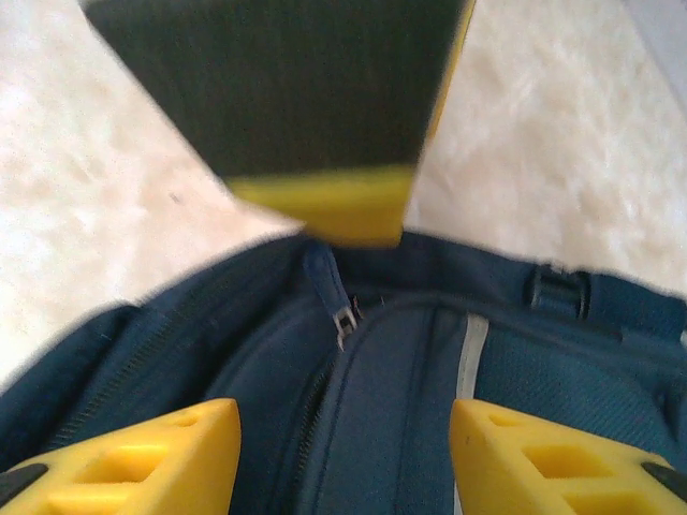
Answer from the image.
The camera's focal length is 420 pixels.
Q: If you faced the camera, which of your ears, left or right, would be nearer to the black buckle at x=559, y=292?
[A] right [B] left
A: B
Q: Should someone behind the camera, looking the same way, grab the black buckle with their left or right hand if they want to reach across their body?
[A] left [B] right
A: A
